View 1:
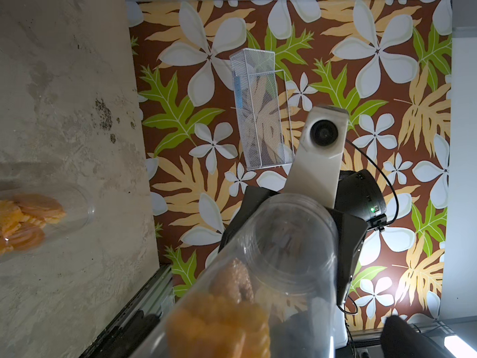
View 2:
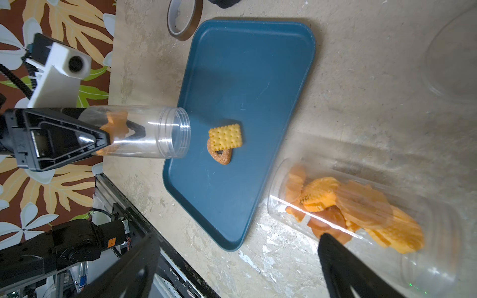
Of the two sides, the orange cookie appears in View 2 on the right.
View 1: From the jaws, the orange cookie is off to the left as seen in the photo.
